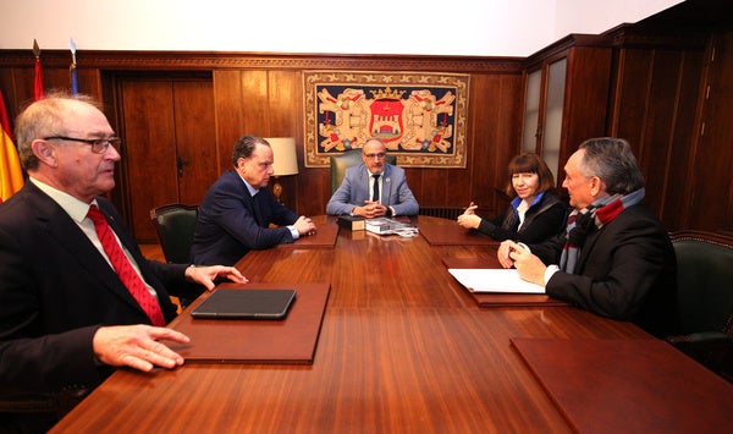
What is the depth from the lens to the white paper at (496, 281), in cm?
149.1
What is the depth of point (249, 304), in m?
1.222
